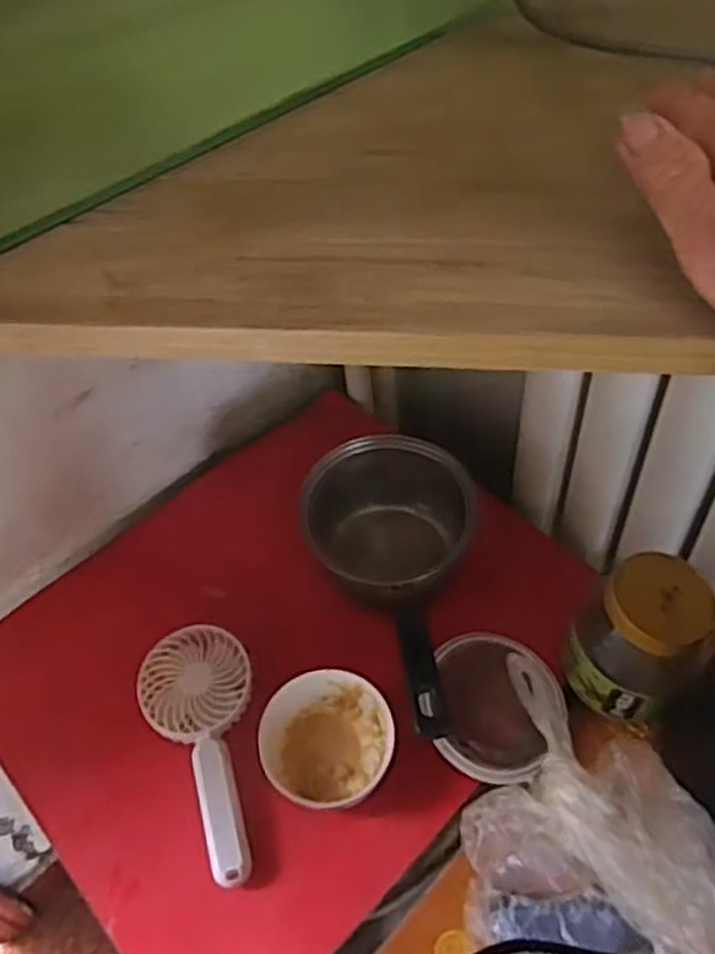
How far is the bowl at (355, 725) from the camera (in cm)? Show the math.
Opposite edges: (326, 669), (326, 810)
True size ~ 11.9 cm
Size in pixels = 810 - 669 = 141 px
Focal length ~ 770 px
Depth = focal length * true size / size in pixels = 770 * 11.9 / 141 = 65.0 cm
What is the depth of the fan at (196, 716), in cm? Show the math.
Opposite edges: (217, 626), (216, 885)
True size ~ 22.3 cm
Size in pixels = sqrt((217 - 216)**2 + (885 - 626)**2) = 259 px
Depth = focal length * true size / size in pixels = 770 * 22.3 / 259 = 66.3 cm
